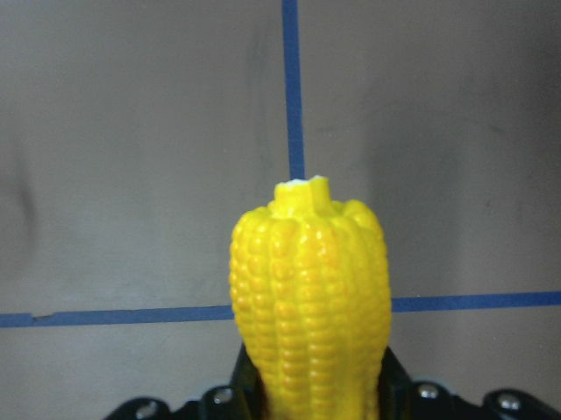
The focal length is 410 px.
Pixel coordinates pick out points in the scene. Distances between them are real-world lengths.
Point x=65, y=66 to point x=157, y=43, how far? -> Looks like 60mm.
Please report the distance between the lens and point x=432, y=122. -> Point x=432, y=122 sits about 253mm away.
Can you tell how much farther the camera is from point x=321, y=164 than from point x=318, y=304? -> Roughly 138mm.
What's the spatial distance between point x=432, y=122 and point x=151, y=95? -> They're about 176mm apart.
